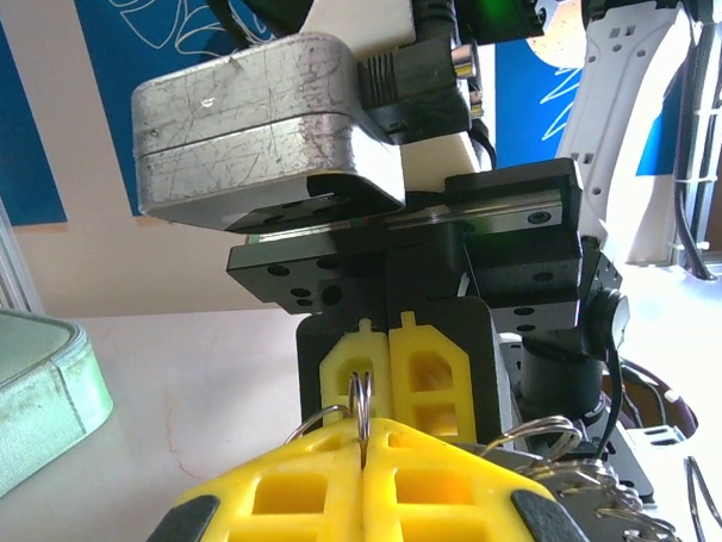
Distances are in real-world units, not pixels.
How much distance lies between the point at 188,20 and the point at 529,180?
0.634 metres

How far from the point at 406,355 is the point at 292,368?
0.403 m

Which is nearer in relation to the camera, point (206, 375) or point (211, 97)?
point (211, 97)

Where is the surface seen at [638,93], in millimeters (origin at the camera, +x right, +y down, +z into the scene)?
(189, -121, 318)

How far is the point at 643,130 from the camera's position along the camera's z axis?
0.331m

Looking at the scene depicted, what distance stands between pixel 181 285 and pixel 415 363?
69.4 centimetres

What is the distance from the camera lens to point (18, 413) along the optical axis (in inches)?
14.58

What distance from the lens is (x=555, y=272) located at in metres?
0.138

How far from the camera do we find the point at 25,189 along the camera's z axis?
2.340ft

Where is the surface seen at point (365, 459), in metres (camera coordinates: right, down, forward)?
(0.001, 0.030, 0.075)

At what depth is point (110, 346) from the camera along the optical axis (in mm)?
590

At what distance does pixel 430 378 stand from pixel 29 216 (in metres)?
0.822

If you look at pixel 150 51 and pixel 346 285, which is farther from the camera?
pixel 150 51

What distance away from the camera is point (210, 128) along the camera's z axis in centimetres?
8.1

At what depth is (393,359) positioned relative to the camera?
4.69 inches

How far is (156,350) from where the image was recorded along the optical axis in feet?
1.855

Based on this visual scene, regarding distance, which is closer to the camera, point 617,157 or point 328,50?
point 328,50

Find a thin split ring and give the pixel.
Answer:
(359, 390)
